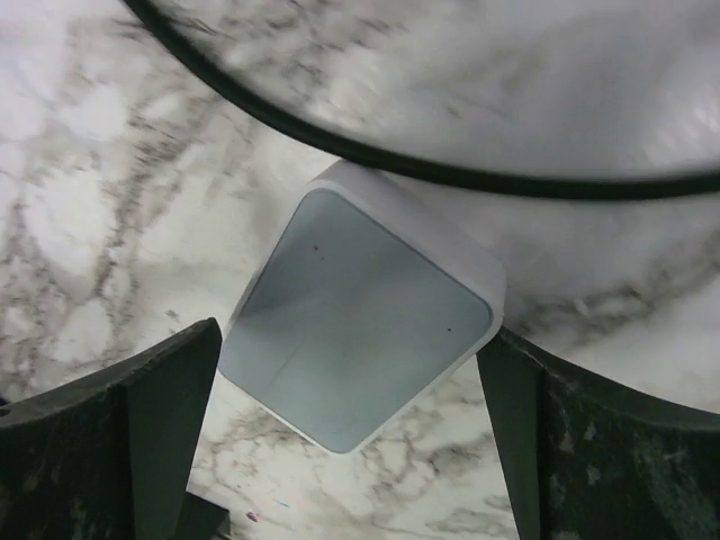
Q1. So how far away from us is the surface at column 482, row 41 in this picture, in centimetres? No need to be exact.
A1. 11 centimetres

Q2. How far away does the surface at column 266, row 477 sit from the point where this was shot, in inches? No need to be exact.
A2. 10 inches

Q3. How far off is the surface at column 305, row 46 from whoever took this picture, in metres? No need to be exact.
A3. 0.12 metres

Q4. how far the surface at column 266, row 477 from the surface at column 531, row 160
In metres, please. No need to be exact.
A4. 0.22 metres

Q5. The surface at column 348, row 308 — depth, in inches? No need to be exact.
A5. 5 inches

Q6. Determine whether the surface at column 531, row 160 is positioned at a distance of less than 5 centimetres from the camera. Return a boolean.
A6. false

